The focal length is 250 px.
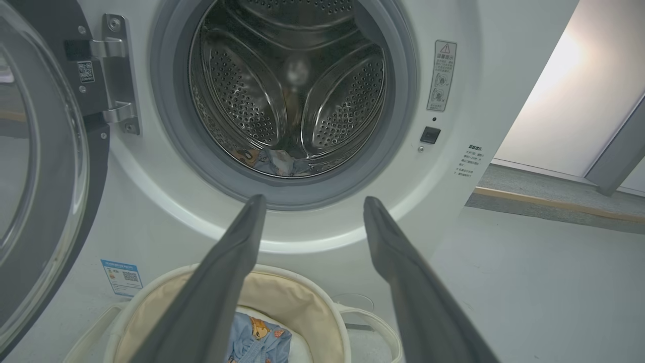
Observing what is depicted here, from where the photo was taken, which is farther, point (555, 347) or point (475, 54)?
point (555, 347)

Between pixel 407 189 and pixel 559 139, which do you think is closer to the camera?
pixel 407 189

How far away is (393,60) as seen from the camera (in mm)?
283

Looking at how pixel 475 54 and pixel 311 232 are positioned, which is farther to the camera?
pixel 311 232

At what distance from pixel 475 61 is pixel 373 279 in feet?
1.283

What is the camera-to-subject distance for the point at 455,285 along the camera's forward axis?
29.51 inches

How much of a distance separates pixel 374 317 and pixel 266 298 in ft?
0.628

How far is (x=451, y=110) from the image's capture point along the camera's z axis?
0.319 m

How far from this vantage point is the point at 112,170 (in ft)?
1.113

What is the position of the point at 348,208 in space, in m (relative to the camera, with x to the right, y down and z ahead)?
(0.048, 0.053, 0.407)

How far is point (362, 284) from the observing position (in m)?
0.483

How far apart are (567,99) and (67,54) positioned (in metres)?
1.829

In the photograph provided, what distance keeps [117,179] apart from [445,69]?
18.01 inches

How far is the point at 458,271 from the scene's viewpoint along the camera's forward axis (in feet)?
2.641

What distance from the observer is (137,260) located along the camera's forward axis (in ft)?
1.444

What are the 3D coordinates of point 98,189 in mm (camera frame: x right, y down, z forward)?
(-263, 16, 291)

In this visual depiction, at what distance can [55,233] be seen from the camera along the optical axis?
179mm
